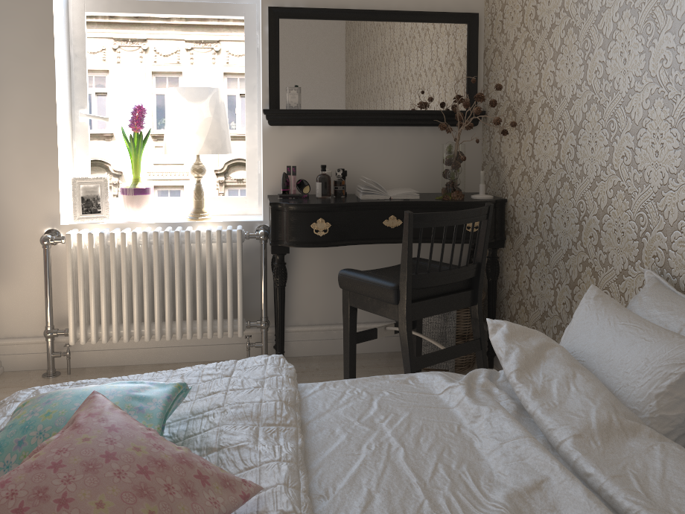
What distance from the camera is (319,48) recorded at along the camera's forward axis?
3135mm

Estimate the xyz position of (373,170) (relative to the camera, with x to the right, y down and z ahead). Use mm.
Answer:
(156, -434, 3292)

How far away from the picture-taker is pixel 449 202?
2.94 metres

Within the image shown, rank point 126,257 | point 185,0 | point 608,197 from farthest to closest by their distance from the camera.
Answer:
point 185,0 > point 126,257 > point 608,197

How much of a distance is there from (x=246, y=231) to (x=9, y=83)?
1285 millimetres

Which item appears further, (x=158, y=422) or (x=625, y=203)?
(x=625, y=203)

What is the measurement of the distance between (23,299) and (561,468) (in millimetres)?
2738

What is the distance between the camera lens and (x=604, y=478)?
1.19 meters

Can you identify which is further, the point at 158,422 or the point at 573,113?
the point at 573,113

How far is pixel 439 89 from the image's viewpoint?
3.25 meters

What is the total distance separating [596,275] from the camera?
7.51 ft

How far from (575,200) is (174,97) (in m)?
1.88

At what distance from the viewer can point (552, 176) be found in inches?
101

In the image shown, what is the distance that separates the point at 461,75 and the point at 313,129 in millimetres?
803

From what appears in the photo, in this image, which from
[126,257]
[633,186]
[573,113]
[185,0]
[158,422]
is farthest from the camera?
[185,0]

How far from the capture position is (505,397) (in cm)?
162

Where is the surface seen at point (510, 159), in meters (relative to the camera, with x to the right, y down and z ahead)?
(0.77, -0.45, 2.99)

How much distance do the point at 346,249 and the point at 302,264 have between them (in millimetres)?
234

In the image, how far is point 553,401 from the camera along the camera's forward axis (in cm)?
148

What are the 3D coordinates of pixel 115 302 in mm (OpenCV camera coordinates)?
(-1041, 206, 3078)

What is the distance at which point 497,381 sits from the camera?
5.75 ft

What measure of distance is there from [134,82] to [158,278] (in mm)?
1028

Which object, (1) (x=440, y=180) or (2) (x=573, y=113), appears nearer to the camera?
(2) (x=573, y=113)
